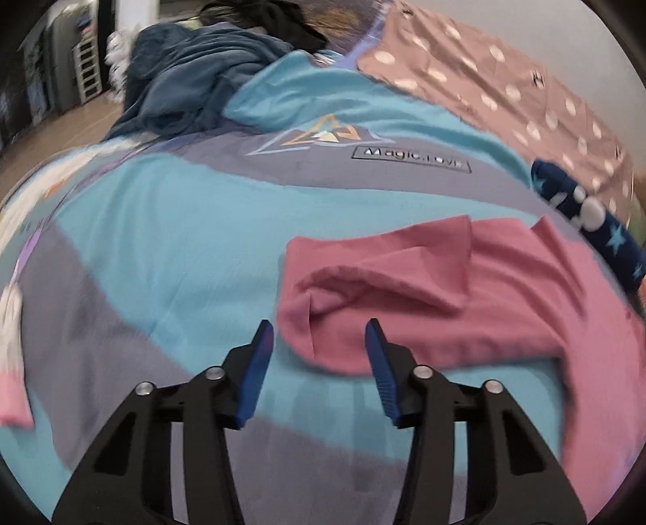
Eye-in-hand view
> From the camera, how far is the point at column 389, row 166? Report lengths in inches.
11.3
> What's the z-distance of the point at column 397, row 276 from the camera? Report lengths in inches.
6.7
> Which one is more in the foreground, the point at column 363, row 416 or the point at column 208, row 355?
point at column 363, row 416
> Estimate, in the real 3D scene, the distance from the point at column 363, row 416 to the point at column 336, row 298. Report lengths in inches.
3.3
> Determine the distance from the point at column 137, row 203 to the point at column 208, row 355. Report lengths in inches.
8.2
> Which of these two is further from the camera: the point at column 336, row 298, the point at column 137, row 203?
point at column 137, row 203
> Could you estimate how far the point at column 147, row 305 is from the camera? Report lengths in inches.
6.9
